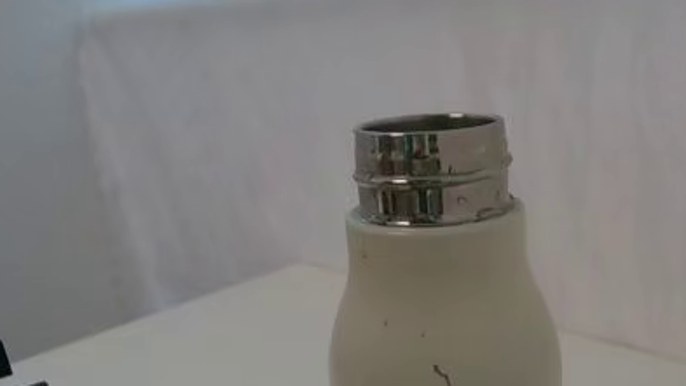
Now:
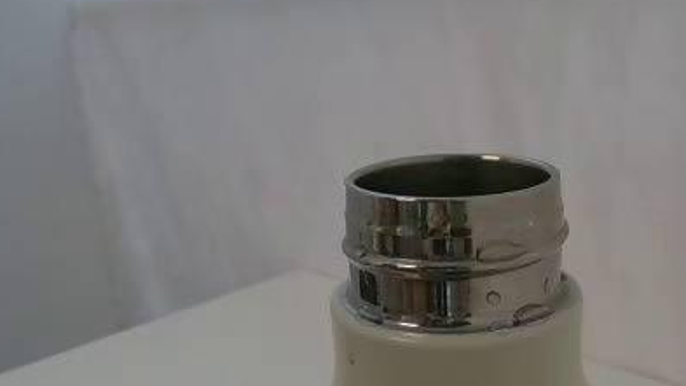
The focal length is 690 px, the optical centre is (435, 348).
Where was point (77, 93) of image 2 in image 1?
[83, 104]
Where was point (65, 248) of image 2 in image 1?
[72, 251]
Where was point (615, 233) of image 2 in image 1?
[586, 214]
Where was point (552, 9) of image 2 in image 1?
[524, 15]
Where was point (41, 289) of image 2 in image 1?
[50, 290]
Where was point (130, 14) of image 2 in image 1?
[134, 29]
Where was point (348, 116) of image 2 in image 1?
[342, 117]
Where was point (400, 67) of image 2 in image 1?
[389, 70]
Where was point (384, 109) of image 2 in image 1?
[376, 109]
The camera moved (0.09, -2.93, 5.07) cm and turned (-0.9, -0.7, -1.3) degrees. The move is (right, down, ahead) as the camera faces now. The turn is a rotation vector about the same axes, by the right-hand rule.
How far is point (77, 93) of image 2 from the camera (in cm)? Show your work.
Match in image 1: (83, 104)
Lens distortion: small
Corrected for the turn = (83, 104) rotated by (0.9, 0.7, 1.3) degrees = (97, 85)
Parallax in x = 97 - 77 = 20 px
Pixels from centre = 97 - 435 = -338 px
Depth = (focal length * move right - pixels from centre * move ahead) / parallax = (690 * 0.09 - (-338) * 5.07) / 20 = (62.1 - (-1713.66)) / 20 = 1775.76 / 20 = 88.8 cm
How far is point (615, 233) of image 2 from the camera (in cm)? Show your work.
Match in image 1: (586, 214)
Lens distortion: small
Corrected for the turn = (586, 214) rotated by (0.9, 0.7, 1.3) degrees = (598, 206)
Parallax in y = 206 - 233 = -27 px
Pixels from centre = 206 - 348 = -142 px
Depth = (focal length * move down - pixels from centre * move ahead) / parallax = (690 * (-2.93) - (-142) * 5.07) / (-27) = (-2021.7 - (-719.94)) / (-27) = -1301.76 / (-27) = 48.2 cm
